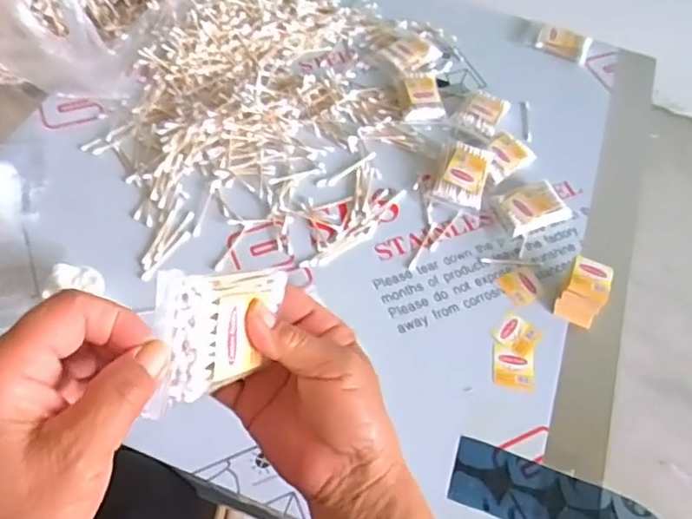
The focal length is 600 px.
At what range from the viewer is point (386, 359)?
1.927 feet

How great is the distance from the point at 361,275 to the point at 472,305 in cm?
12.2

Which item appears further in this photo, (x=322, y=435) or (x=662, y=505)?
(x=662, y=505)

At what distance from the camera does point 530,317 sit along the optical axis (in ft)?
2.07

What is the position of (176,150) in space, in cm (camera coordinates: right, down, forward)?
(-19.4, -12.5, 68.4)

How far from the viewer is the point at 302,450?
310 mm

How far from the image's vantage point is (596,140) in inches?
30.54

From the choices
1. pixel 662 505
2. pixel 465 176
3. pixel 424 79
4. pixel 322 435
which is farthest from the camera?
pixel 662 505

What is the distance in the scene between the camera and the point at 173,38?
0.77m

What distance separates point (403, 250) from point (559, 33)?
44.9 cm

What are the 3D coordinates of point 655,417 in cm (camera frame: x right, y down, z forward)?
(56.6, 28.9, 109.1)

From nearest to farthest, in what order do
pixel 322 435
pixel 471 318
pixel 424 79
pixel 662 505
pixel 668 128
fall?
pixel 322 435, pixel 471 318, pixel 424 79, pixel 662 505, pixel 668 128

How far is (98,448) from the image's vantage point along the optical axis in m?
0.22

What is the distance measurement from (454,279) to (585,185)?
22.6 centimetres

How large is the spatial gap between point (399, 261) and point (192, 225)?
22.9 cm

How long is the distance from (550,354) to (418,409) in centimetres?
15.2

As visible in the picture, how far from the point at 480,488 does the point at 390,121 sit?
0.44m

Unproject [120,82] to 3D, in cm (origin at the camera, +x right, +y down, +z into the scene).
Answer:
(-27.9, -21.8, 73.9)

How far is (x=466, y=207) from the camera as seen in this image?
27.40 inches

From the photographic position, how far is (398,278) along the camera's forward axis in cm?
64.2

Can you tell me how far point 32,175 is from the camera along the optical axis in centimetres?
66.3

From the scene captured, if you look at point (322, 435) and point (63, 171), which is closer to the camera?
point (322, 435)
